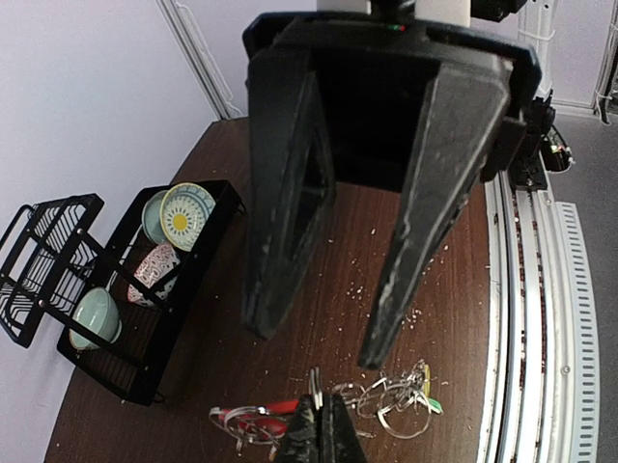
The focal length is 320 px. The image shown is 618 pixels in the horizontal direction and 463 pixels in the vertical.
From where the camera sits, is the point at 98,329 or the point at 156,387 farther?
the point at 98,329

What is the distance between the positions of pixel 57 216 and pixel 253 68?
0.34m

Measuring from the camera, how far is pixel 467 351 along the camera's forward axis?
0.36m

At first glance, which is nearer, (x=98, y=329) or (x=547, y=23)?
(x=547, y=23)

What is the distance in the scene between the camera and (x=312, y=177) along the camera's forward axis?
11.2cm

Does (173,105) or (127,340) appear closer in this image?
(127,340)

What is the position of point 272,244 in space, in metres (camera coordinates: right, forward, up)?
(-0.011, 0.078, -0.001)

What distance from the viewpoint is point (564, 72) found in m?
0.51

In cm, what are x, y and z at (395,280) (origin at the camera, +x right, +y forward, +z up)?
(1.7, 6.9, -0.9)

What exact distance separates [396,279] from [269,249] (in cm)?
3.0

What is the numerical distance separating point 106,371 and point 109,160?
0.43m

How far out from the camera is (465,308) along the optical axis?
1.291ft

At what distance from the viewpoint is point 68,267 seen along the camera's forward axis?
1.649 ft

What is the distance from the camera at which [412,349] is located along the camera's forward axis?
0.38 metres

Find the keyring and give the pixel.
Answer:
(255, 413)

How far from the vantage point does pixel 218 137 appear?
80.7 cm

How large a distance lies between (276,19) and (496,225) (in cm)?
46.3

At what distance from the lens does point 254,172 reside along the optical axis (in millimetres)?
79
